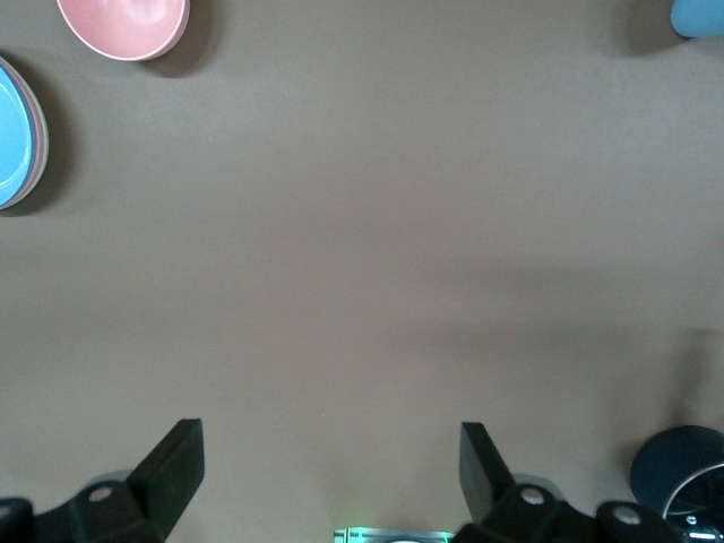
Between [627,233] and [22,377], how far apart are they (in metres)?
0.850

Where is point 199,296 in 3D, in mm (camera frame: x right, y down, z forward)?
(-221, 32, 585)

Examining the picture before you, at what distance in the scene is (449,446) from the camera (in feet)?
2.081

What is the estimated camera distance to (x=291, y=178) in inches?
21.38

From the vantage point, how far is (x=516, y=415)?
0.620m

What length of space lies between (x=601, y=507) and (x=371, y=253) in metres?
0.472

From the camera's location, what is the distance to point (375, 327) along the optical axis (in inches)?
23.21

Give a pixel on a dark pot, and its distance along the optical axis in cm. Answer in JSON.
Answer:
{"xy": [683, 464], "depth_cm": 55.4}

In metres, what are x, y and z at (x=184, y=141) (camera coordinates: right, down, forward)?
(-0.221, -0.162, 0.536)

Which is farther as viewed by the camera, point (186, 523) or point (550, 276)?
point (186, 523)

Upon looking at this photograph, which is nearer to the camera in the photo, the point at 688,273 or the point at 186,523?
the point at 688,273

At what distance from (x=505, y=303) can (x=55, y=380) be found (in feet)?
2.096

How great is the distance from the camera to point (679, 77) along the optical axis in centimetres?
50.7

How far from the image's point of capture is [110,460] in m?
0.652

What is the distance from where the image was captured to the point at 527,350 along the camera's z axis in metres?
0.594

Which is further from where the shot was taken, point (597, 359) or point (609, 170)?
point (597, 359)

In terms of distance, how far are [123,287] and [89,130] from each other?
20.2 cm

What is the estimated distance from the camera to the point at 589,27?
0.496 meters
